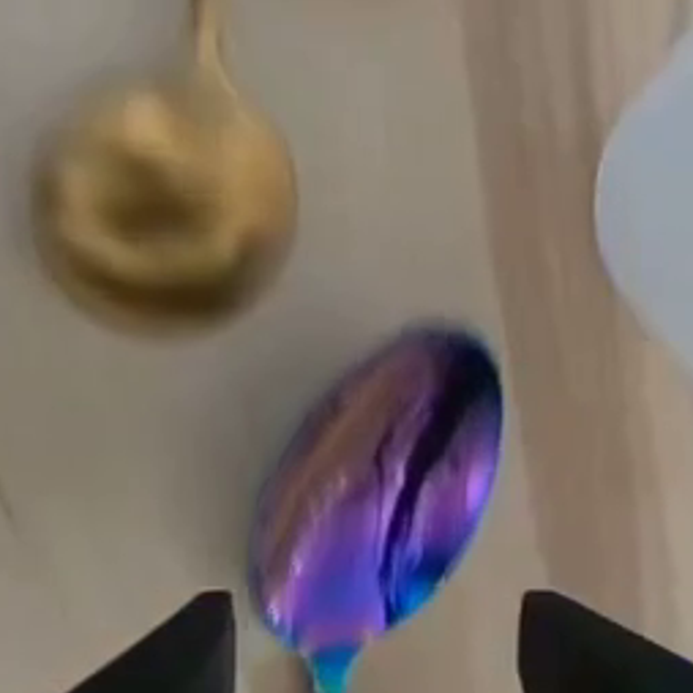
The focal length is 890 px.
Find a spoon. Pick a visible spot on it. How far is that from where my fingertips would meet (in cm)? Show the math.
Where the fingertips would meet: pixel (397, 620), depth ~ 10.9 cm
Spoon: pixel (165, 178), depth ~ 13.0 cm
Forward = object depth - fingertip depth = 13.0 - 10.9 = 2.1 cm
Right of the fingertips ~ -3.2 cm
Down from the fingertips ~ -6.1 cm
Distance = sqrt(forward**2 + right**2 + down**2) = sqrt(2.1**2 + (-3.2)**2 + (-6.1)**2) = 7.2 cm
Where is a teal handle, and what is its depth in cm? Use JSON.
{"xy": [328, 667], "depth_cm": 15.9}
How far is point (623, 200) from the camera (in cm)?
17.4
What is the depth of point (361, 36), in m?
0.146
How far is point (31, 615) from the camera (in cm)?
14.4
